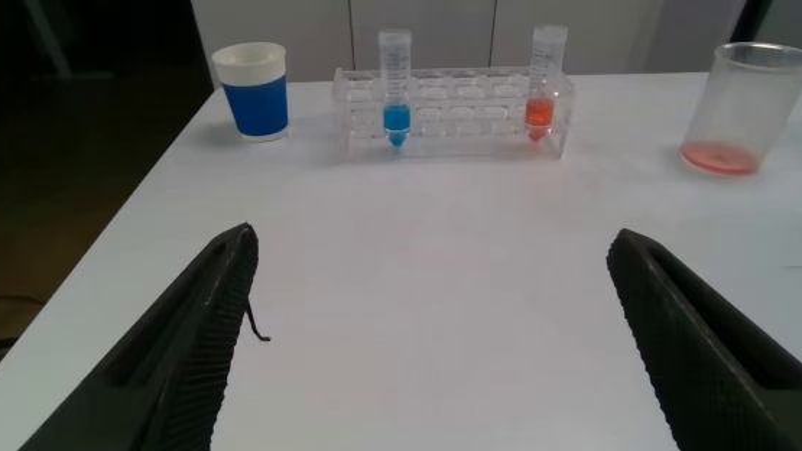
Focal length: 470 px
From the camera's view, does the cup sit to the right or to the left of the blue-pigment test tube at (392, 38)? Left
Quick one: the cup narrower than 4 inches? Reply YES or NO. YES
